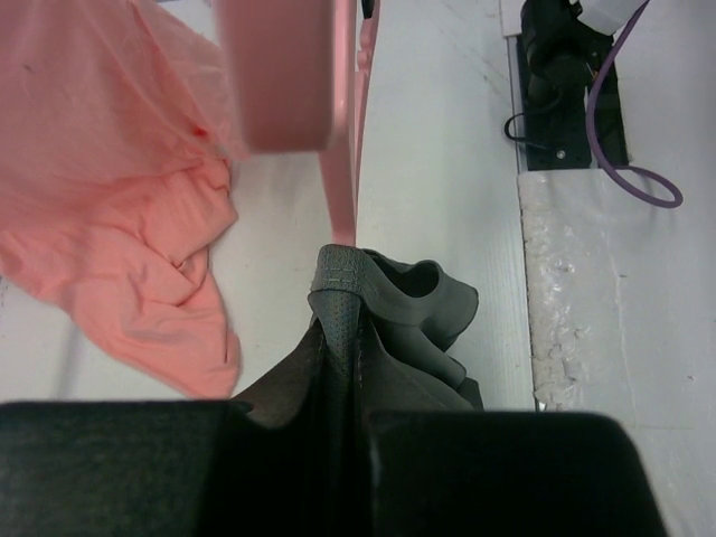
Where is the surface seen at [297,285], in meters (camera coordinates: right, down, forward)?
(-0.083, 0.017, 0.531)

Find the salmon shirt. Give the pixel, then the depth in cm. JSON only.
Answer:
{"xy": [112, 224], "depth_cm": 57.5}

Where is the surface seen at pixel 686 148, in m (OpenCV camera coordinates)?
(0.370, -0.142, 0.496)

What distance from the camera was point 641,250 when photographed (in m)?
0.471

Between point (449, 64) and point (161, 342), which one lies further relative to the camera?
point (449, 64)

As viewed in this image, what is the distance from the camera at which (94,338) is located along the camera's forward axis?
537mm

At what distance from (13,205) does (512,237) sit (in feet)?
1.952

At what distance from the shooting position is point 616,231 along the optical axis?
0.481 metres

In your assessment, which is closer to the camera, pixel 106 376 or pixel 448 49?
pixel 106 376

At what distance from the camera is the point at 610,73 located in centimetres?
53.8

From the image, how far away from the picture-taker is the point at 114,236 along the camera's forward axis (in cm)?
55.7

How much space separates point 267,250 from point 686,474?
0.500 meters

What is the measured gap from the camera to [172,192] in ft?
1.813

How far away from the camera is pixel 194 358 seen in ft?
1.682

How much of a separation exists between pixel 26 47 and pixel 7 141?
0.401 feet

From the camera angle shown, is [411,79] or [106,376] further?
[411,79]

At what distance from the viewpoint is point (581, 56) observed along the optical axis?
0.417 meters

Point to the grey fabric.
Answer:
(386, 297)
